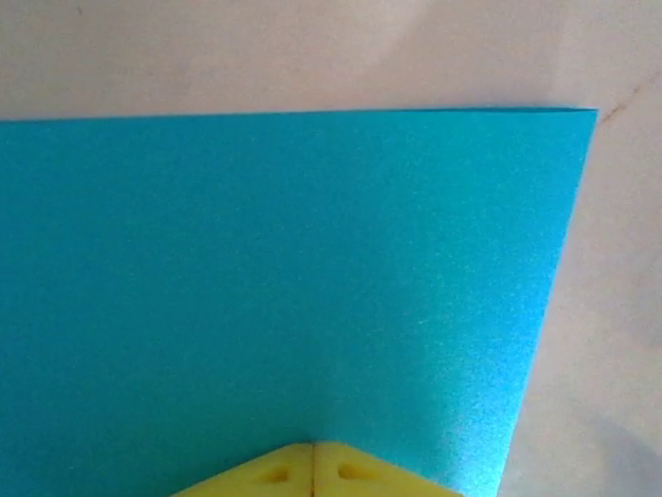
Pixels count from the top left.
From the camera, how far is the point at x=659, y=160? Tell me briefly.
In this image, the depth of the point at x=659, y=160 is roughly 0.106 meters.
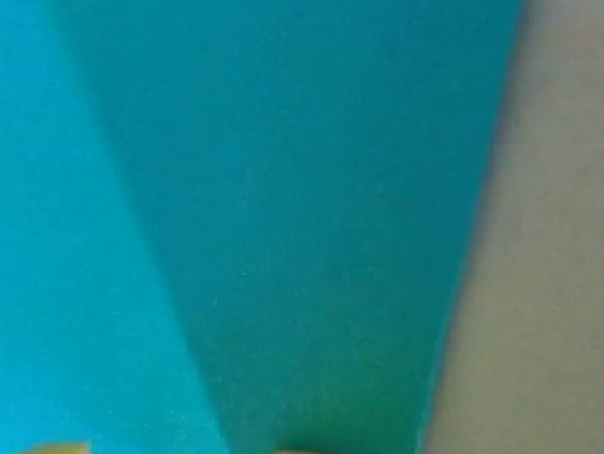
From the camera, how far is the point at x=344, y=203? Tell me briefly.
In this image, the depth of the point at x=344, y=203 is roughly 0.075 meters.
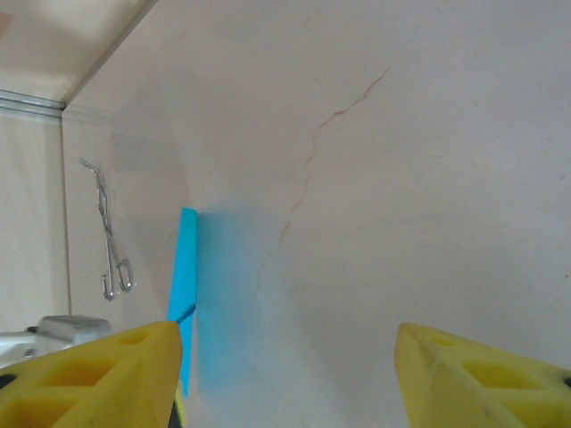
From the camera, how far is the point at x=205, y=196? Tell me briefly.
In this image, the depth of the point at x=205, y=196 is roughly 0.367 meters.
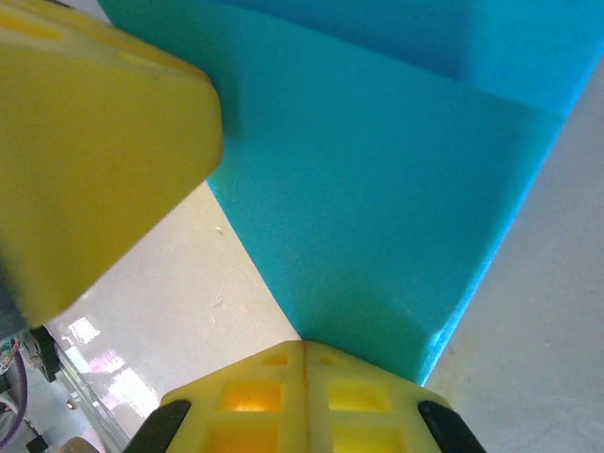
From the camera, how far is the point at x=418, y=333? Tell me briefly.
In this image, the depth of the point at x=418, y=333 is roughly 0.069 meters.
